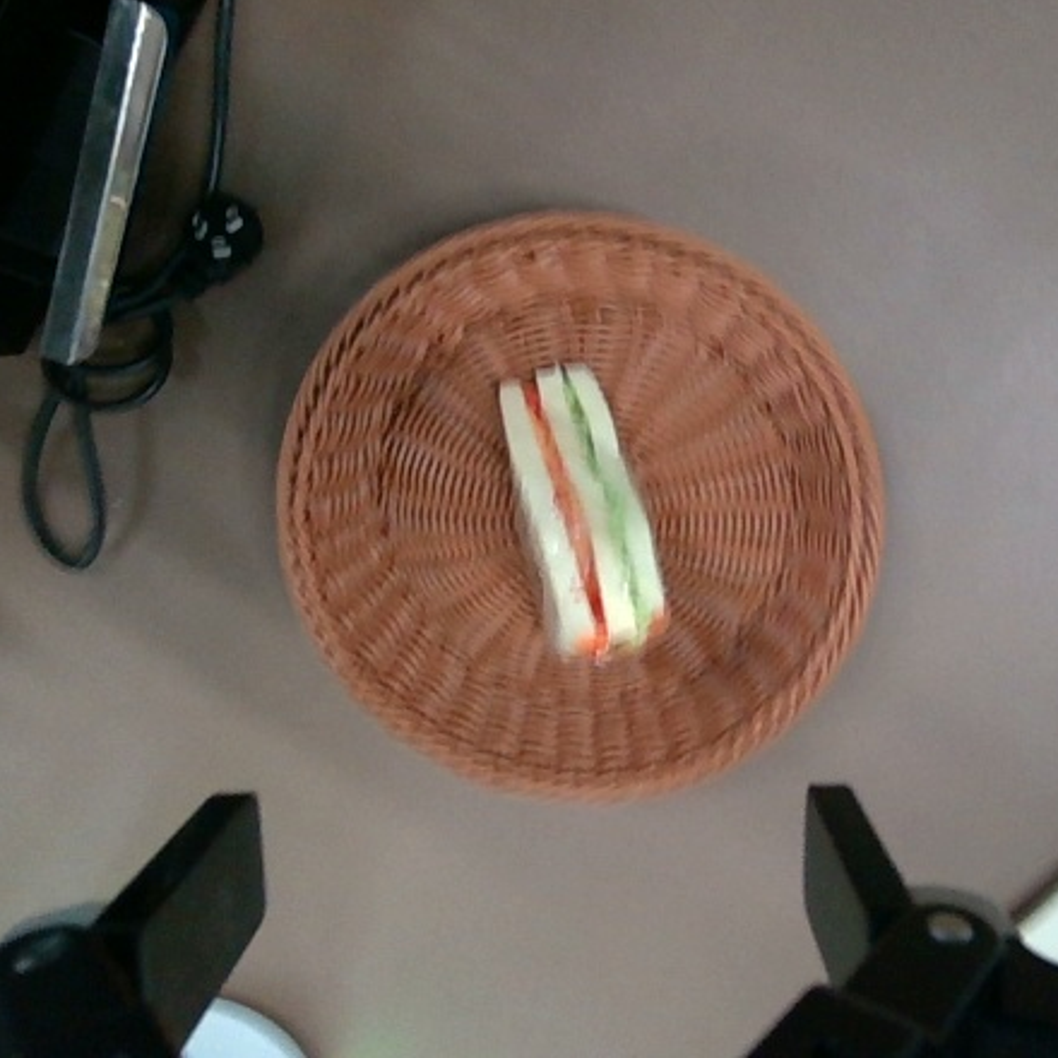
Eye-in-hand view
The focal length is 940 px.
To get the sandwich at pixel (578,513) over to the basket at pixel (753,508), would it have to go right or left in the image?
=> right
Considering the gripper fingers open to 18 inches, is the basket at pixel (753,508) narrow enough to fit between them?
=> yes
